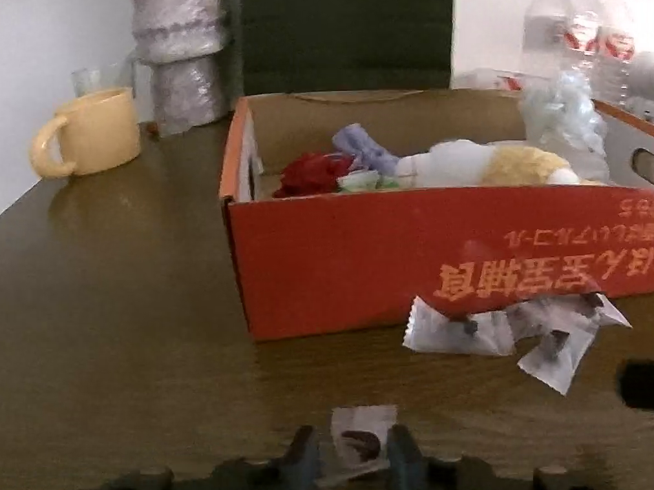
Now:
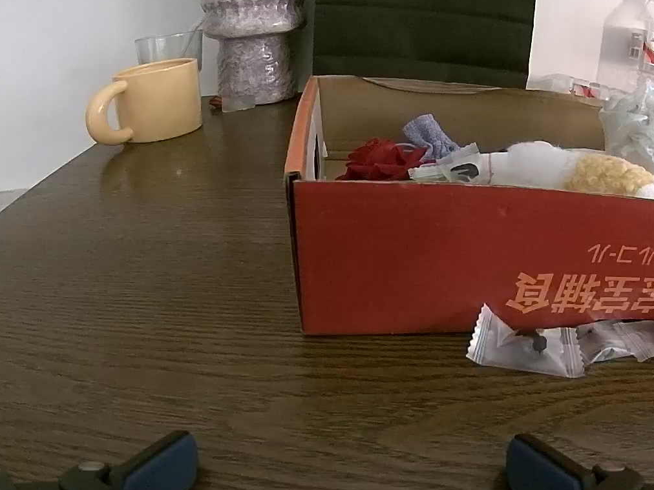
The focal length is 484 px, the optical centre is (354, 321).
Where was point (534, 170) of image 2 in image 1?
[455, 167]
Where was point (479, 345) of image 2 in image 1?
[415, 334]
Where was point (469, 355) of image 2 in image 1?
[406, 344]
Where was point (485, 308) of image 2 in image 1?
[418, 300]
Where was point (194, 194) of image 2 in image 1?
[141, 221]
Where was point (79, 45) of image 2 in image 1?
[15, 82]
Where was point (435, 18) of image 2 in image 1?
[357, 26]
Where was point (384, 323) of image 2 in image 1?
[326, 324]
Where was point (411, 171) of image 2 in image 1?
[340, 180]
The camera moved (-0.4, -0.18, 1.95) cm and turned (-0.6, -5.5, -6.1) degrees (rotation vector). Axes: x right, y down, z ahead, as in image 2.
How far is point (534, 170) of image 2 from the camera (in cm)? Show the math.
In image 1: (455, 167)
Lens distortion: too large to triangulate
Depth ≈ 22.6 cm
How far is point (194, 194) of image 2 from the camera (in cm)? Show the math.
In image 1: (141, 221)
Lens distortion: too large to triangulate
Depth ≈ 33.5 cm
